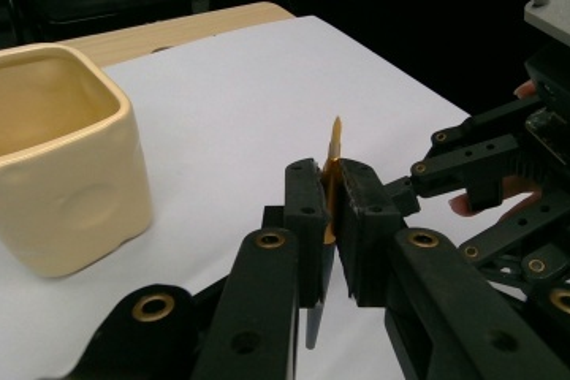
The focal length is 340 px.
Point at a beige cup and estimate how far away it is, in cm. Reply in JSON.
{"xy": [60, 190], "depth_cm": 17.0}
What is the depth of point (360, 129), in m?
0.393
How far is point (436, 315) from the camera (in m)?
0.056
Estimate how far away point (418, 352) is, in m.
0.070
